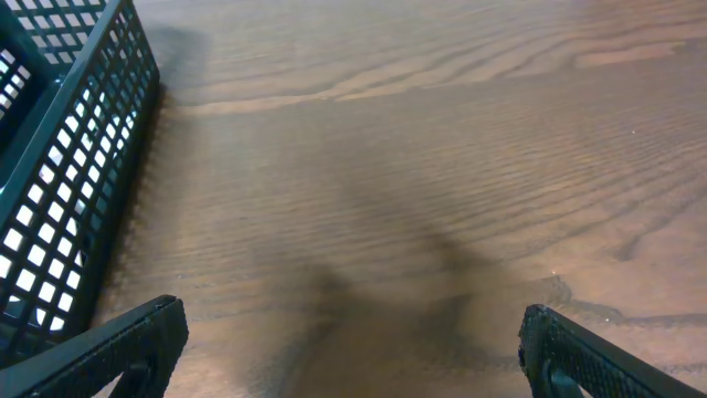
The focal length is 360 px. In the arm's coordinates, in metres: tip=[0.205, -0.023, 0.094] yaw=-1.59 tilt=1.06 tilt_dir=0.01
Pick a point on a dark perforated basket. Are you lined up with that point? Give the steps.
Dark perforated basket: at (80, 75)
Spot straight below the gripper: (361, 391)
Error right in the image ~ -0.158 m
Error up in the image ~ 0.148 m
Image right, in the arm's axes = (cos(yaw), sin(yaw)) = (cos(-1.59), sin(-1.59)) = (-0.019, -1.000)
Image up, in the arm's axes = (-sin(yaw), cos(yaw)) = (1.000, -0.019)
Move = error right * image right + error up * image up = -0.158 * (-0.019, -1.000) + 0.148 * (1.000, -0.019) = (0.151, 0.155) m
New position = tip + move = (0.205, -0.023) + (0.151, 0.155) = (0.356, 0.132) m
Length of the move = sqrt(0.151**2 + 0.155**2) = 0.216 m
Lined up (within 0.02 m)? 0.216 >= 0.02, so no
